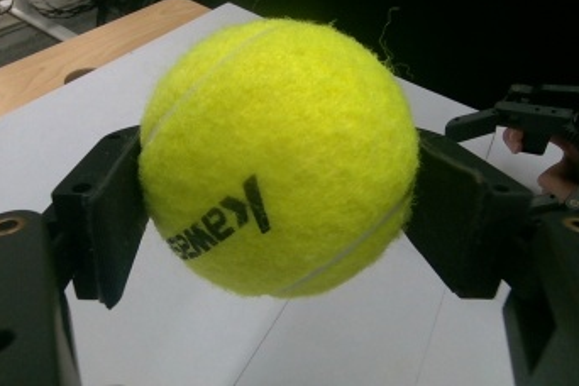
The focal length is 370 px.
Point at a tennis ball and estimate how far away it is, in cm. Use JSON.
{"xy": [278, 159], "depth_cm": 7.5}
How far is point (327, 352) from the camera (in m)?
0.232
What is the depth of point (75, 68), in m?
0.430
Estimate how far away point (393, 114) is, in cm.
8.2
